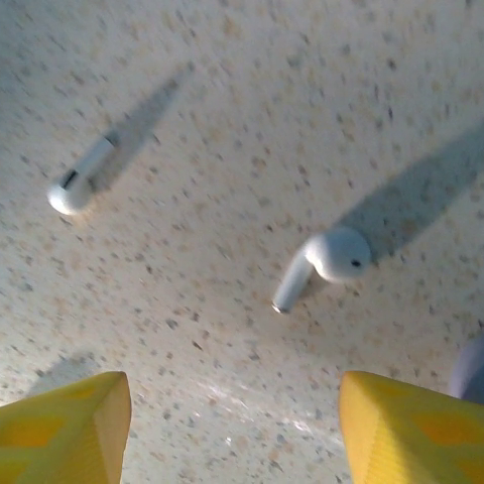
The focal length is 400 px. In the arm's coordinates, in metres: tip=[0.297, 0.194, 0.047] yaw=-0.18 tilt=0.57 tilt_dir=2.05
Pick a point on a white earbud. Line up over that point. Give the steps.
White earbud: at (338, 252)
Going straight down, the gripper lands at: (275, 351)
Offset right in the picture ≈ 0.022 m
Offset up in the picture ≈ 0.032 m
Picture right, in the arm's axes = (cos(yaw), sin(yaw)) = (cos(-0.18), sin(-0.18)) = (0.984, -0.179)
Picture up, in the arm's axes = (-sin(yaw), cos(yaw)) = (0.179, 0.984)
Move = offset right × picture right + offset up × picture up = 0.022 × (0.984, -0.179) + 0.032 × (0.179, 0.984) = (0.027, 0.028) m
Goal = tip + move = (0.297, 0.194) + (0.027, 0.028) = (0.324, 0.222) m
Length of the move = √(0.027² + 0.028²) = 0.039 m
Lined up to begin with (within 0.02 m)? 0.039 ≥ 0.02, so no
